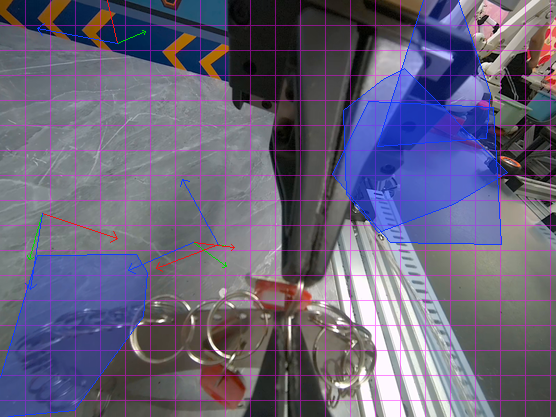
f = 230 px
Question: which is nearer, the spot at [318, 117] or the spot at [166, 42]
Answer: spot at [318, 117]

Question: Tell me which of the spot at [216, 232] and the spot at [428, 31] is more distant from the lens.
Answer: spot at [216, 232]

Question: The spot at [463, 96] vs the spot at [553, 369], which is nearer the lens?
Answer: spot at [553, 369]

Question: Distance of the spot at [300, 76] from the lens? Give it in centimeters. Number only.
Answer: 7.3

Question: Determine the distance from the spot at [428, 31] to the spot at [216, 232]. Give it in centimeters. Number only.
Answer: 24.0

